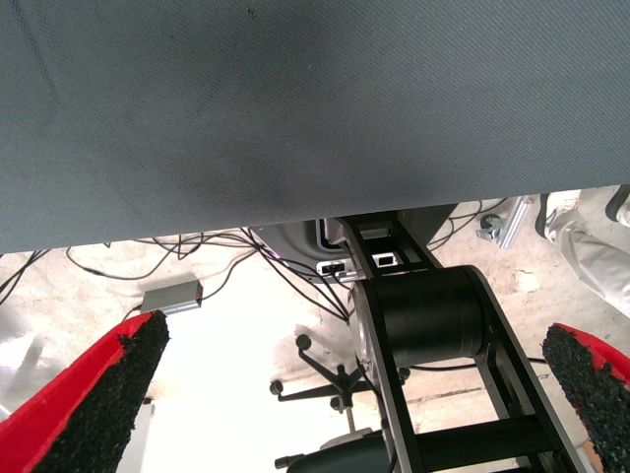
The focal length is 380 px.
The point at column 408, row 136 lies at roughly 15.8 centimetres from the camera.
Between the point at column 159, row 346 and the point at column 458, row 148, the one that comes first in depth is the point at column 159, row 346.
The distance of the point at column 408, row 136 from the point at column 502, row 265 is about 147.2 centimetres.
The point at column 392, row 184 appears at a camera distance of 17.2 centimetres.
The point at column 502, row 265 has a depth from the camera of 146.6 centimetres.
